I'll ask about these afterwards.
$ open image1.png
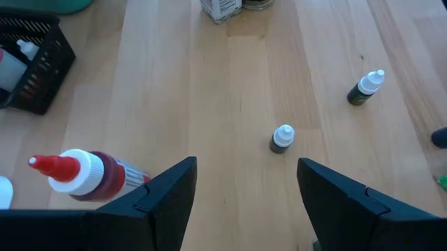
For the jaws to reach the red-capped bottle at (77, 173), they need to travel 9.9cm to the left, 1.7cm down and 2.0cm forward.
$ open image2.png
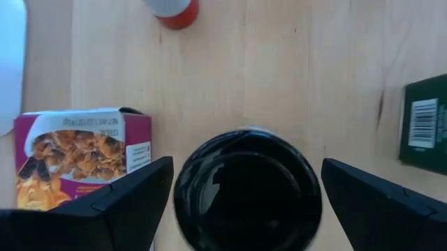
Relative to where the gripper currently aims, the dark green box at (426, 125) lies 11.1cm to the right and 1.0cm up.
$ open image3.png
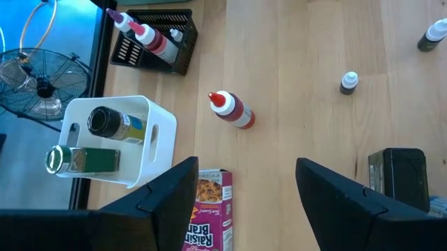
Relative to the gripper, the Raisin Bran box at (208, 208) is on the left.
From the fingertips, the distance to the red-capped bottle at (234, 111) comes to 17.5cm.
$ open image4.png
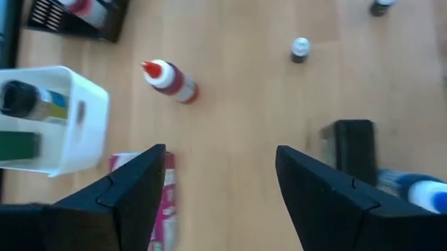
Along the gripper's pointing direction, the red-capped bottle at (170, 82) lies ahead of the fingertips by 17.0cm.
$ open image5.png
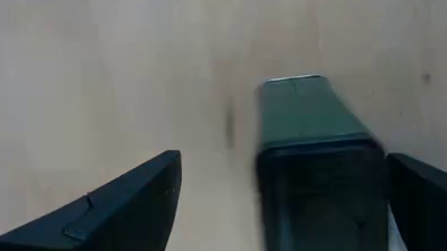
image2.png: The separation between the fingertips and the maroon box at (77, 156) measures 10.5cm.
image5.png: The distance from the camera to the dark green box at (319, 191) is 8.5cm.
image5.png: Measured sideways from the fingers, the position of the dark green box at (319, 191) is 0.6cm to the right.
